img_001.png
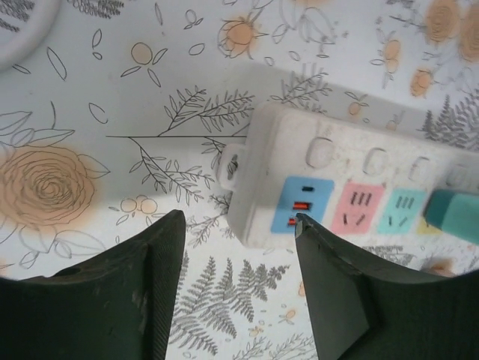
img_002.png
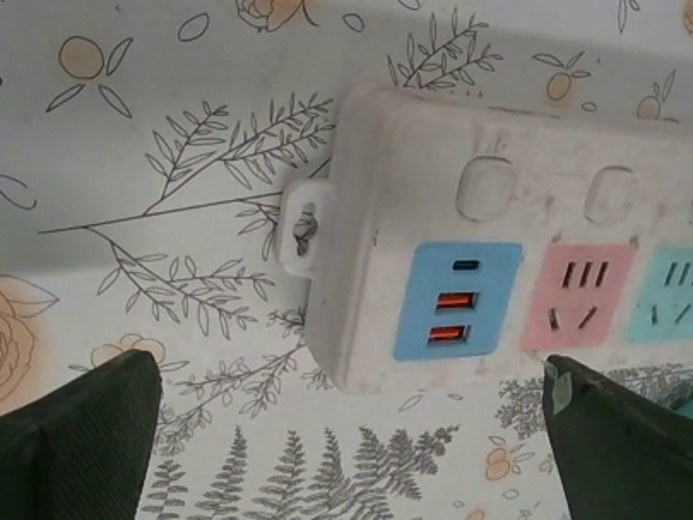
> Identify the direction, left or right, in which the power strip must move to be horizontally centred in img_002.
Left
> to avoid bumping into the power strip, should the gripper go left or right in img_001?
Left
